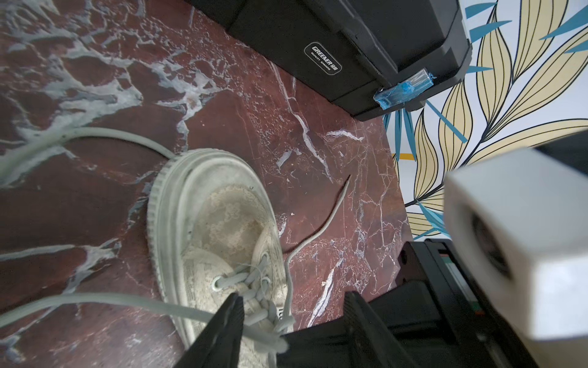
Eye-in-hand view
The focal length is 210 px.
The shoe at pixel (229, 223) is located 89mm from the end effector's fingertips.
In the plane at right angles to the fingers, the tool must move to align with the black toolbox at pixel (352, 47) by 68mm to the right and 111mm up.
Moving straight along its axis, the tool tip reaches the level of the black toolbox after 216mm.
